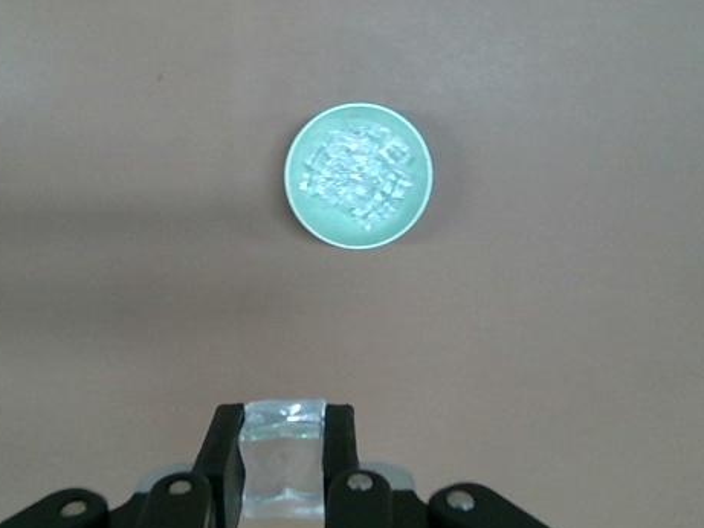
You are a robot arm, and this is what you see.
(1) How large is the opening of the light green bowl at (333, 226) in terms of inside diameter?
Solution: 0.127 meters
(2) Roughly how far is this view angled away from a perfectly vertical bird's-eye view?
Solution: 14°
